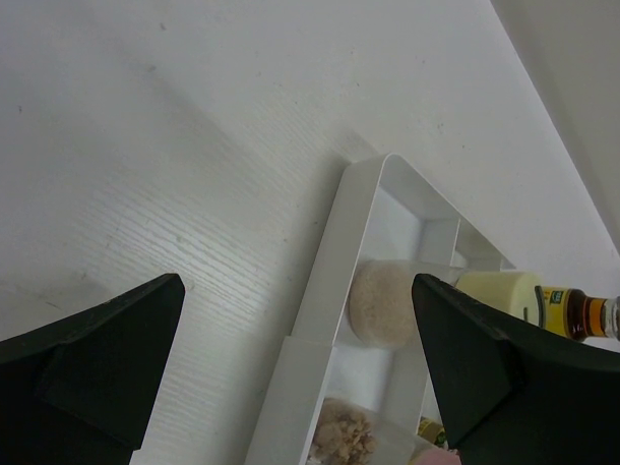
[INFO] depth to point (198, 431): 20.0cm
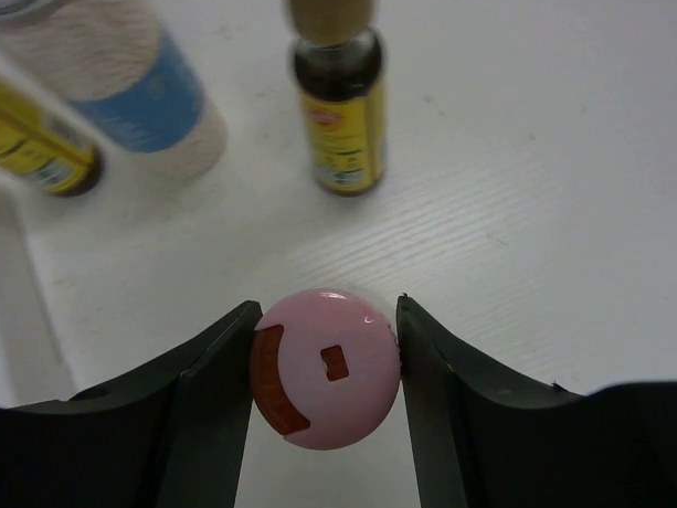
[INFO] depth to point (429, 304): 24.5cm
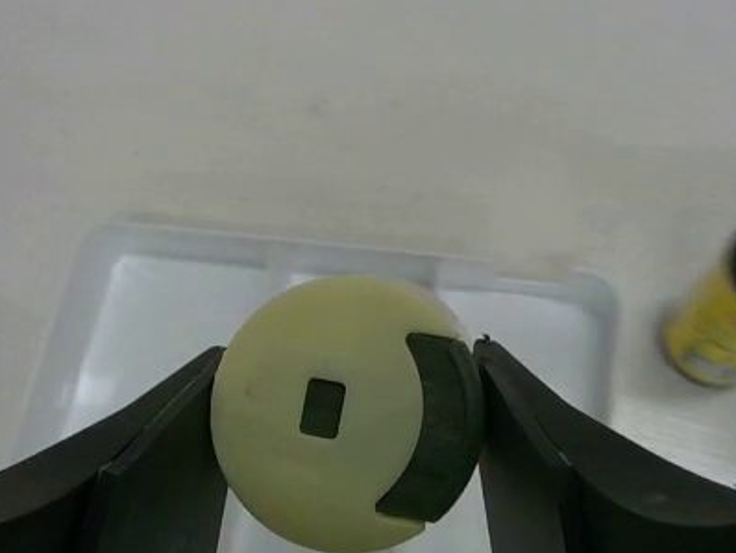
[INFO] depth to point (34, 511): 7.0cm
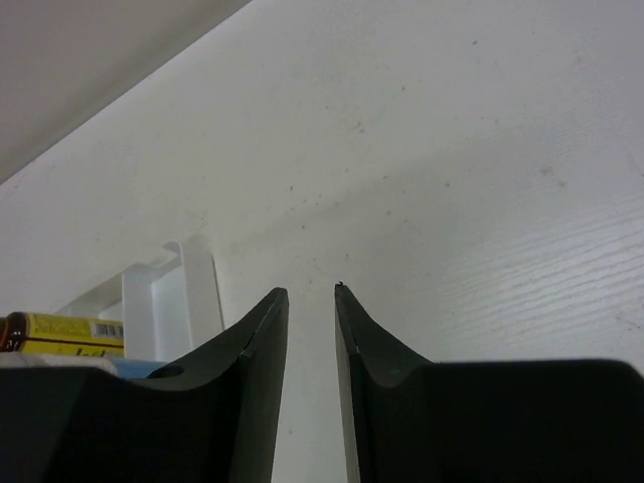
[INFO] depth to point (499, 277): 24.1cm
